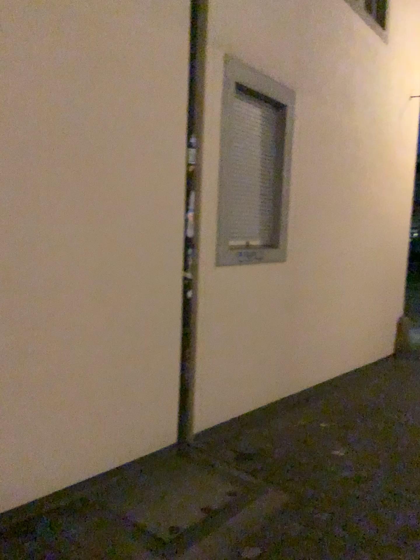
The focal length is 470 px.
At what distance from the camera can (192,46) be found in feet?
10.5

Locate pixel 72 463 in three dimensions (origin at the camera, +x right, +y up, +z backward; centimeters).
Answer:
(-78, -109, -268)

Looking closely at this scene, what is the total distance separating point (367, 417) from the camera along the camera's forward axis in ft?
14.7

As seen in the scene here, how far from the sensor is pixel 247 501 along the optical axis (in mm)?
2801

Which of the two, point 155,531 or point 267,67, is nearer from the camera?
point 155,531

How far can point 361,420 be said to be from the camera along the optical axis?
4.40m

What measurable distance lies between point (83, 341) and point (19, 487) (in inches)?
31.8

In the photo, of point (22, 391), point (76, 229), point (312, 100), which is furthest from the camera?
point (312, 100)

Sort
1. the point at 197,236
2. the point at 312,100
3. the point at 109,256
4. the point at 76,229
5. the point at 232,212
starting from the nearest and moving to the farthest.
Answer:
1. the point at 76,229
2. the point at 109,256
3. the point at 197,236
4. the point at 232,212
5. the point at 312,100

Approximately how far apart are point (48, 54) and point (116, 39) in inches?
19.3

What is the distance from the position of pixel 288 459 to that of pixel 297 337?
1.72 metres

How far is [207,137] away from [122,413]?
78.8 inches

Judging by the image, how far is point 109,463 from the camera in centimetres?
293

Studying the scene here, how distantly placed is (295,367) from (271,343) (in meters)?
0.64

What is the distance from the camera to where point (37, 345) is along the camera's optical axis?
2412mm

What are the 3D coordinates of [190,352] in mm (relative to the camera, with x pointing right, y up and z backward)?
(-140, -582, -3484)

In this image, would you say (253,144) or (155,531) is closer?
(155,531)

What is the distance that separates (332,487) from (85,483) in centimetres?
155

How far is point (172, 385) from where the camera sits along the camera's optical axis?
340cm

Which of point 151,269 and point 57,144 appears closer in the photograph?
point 57,144

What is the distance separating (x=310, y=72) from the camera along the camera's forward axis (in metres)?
4.66

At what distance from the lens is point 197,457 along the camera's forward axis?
3334 mm

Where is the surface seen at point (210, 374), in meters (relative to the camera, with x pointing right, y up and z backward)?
(0.01, -0.79, -3.71)
